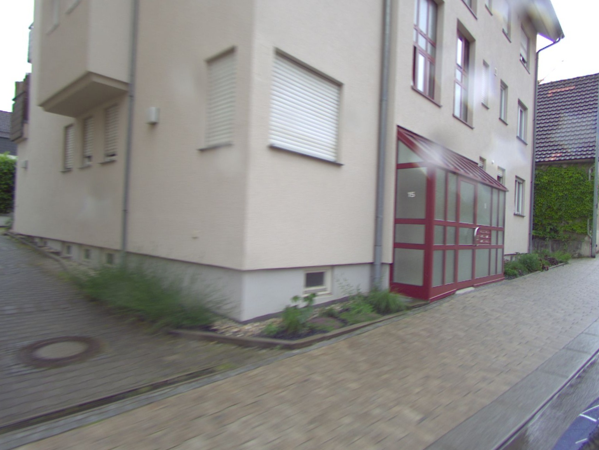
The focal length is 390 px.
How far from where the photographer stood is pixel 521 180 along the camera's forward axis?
51.0 ft

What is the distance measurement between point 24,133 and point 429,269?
41.2 ft

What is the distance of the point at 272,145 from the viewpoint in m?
4.98

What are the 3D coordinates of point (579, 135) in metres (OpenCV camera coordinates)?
(13.79, -4.26, 19.68)

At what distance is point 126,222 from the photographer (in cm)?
684

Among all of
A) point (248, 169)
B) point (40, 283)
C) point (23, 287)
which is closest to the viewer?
point (248, 169)

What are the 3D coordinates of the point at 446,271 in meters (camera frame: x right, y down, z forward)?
(2.56, 0.78, 6.91)

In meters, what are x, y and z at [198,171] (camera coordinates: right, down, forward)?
(-1.42, -0.72, 5.38)

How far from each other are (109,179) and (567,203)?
65.6 feet

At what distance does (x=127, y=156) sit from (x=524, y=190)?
1470 centimetres

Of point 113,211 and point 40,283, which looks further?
point 113,211

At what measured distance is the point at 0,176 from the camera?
17.6 m

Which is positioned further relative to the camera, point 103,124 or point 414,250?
point 103,124

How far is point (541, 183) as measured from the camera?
64.0 feet

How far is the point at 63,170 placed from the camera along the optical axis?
9.36 m

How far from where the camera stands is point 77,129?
8.78 meters

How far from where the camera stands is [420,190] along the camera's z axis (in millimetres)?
6641

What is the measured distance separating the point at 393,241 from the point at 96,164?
244 inches

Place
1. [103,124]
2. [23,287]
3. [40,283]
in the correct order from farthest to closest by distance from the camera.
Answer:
[103,124], [40,283], [23,287]

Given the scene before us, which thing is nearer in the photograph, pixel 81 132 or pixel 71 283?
pixel 71 283

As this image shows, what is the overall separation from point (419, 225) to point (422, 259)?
552 mm

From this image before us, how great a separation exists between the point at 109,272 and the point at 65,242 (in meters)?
4.91

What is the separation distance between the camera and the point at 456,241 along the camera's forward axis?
24.0 ft
